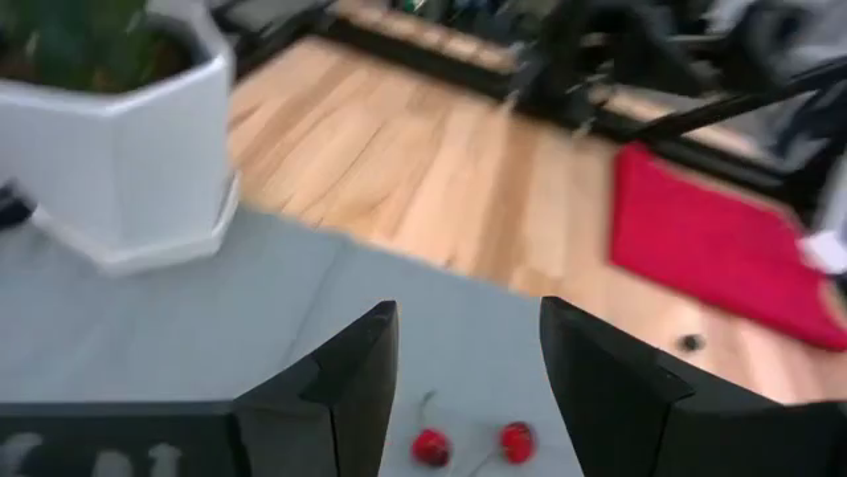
Please give the three-axis offset from the jaws to the white pot near <115, 159>. Answer: left: 175 millimetres, then up: 20 millimetres, then forward: 128 millimetres
